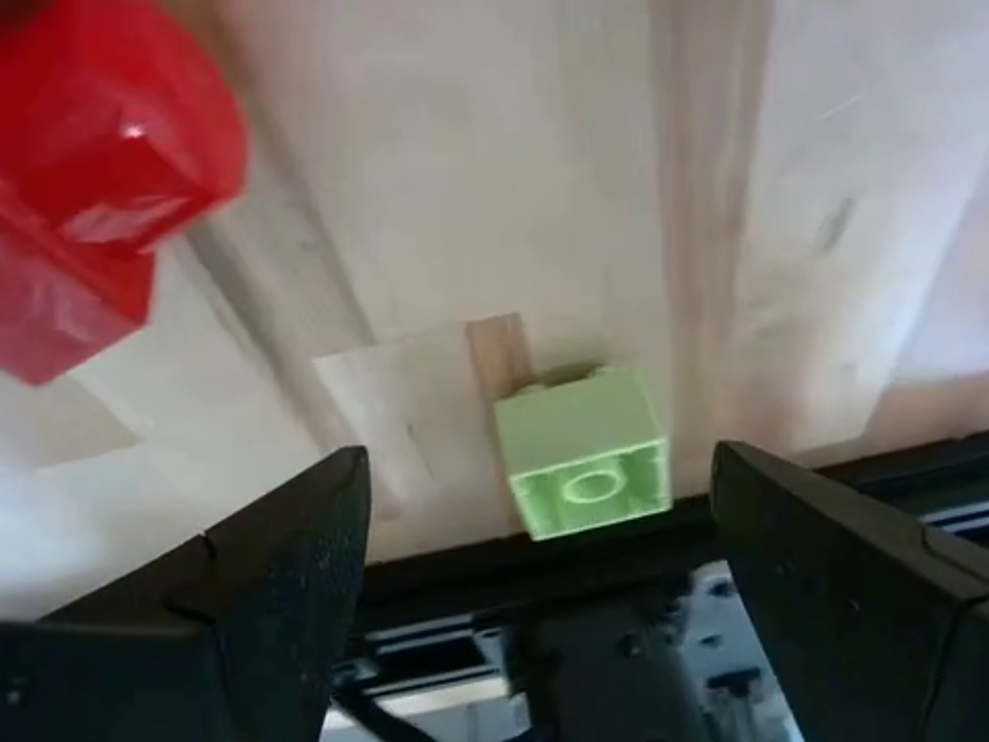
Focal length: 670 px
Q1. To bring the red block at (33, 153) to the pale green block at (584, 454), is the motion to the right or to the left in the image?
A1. right

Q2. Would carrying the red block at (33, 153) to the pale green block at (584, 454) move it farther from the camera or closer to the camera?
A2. farther

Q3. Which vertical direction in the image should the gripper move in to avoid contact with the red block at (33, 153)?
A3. down

